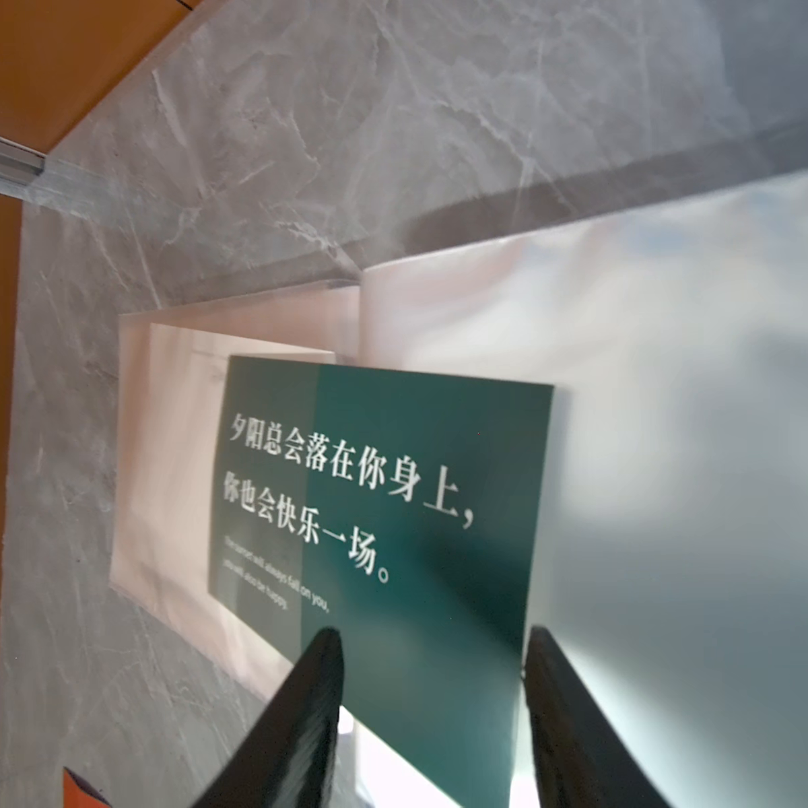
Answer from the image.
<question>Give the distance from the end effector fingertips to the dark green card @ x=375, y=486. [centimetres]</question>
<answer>4.5</answer>
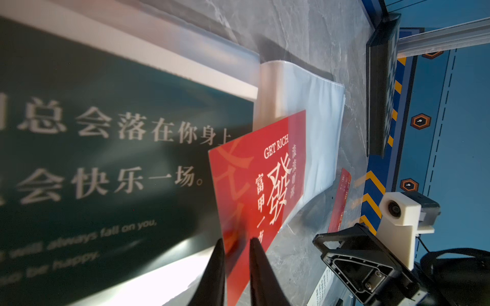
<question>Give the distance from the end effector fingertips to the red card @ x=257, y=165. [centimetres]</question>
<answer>4.7</answer>
